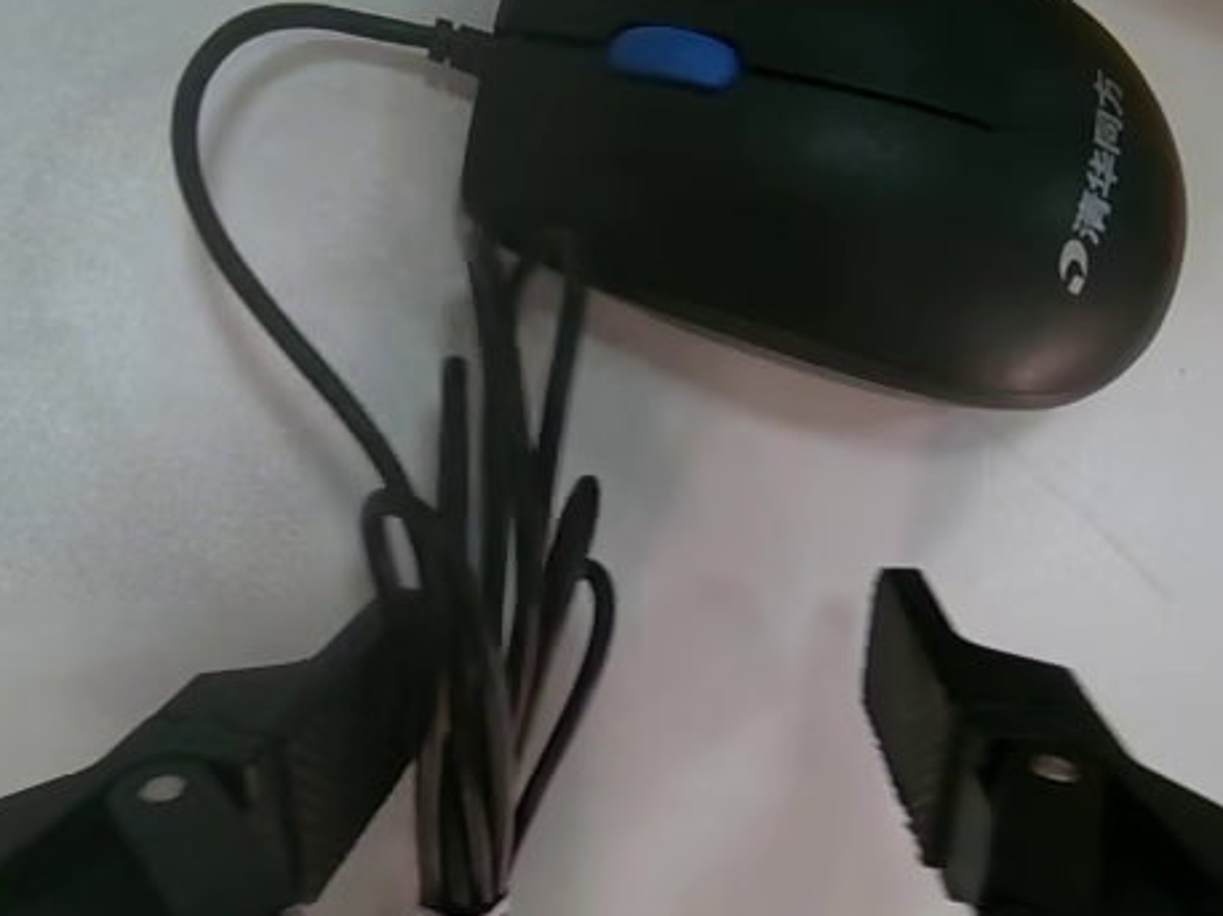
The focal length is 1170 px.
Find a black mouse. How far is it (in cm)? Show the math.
Pixel: (823, 132)
Endpoints: (497, 29), (1180, 252)
Span in the image = √((1180 - 497)² + (252 - 29)²) = 718 px
Actual span ≈ 10.1 cm
Depth = focal length · actual span / span in the image = 1170 · 10.1 / 718 = 16.5 cm
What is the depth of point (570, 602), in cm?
16.8
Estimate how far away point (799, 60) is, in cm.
15.4
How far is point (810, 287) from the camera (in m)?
0.159
